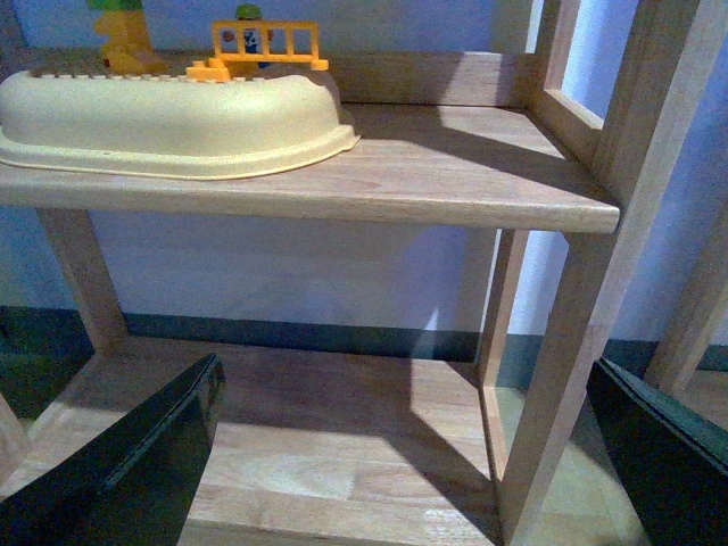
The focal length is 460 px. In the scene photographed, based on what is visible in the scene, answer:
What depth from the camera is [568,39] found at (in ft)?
1.44

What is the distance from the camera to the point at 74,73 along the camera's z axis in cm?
31.9

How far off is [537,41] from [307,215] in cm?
35.6

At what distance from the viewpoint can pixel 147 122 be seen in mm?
288

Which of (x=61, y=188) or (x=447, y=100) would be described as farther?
(x=447, y=100)

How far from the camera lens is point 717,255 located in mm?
608

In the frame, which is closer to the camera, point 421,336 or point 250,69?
point 250,69

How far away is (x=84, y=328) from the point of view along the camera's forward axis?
2.589 ft

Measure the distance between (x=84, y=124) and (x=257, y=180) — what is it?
0.12m

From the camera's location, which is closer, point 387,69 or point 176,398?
point 176,398

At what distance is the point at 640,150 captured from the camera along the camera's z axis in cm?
24.7

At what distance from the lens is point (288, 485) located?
1.771 ft

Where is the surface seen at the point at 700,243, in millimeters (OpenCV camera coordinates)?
(473, -50, 632)

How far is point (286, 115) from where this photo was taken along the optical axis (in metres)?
0.29

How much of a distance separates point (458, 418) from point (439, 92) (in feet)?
1.40

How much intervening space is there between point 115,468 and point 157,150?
0.27 meters

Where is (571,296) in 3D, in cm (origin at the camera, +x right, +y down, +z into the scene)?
(15.0, 1.2, 32.6)

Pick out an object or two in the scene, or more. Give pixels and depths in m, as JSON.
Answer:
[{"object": "light wooden shelf board", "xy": [455, 183], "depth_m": 0.293}, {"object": "cream plastic tray", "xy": [171, 115], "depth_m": 0.283}]
